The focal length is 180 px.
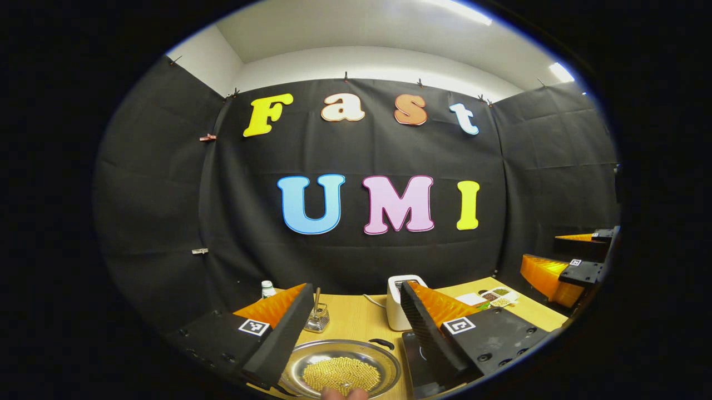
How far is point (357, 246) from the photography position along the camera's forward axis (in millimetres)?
834

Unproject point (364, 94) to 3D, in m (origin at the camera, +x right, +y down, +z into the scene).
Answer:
(0.057, -0.731, 0.860)

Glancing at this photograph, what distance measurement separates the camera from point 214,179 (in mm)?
805

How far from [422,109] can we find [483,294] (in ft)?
3.742

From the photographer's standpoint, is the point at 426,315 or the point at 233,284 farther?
the point at 233,284

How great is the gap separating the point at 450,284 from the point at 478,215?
473mm

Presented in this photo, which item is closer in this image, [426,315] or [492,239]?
[426,315]

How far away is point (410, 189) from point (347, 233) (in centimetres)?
39.5

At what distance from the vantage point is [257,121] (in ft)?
2.721

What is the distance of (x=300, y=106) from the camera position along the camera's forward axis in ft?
2.767

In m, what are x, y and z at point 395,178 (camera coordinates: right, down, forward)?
(0.200, -0.144, 0.848)

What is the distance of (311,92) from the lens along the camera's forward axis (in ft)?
2.789

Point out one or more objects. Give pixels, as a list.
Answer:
- shallow steel pot (340,369)
- black induction cooktop (414,361)

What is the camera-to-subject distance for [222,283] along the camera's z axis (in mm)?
749

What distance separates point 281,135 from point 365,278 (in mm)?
955

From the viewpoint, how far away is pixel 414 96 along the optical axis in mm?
873

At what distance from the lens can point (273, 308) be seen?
0.271ft
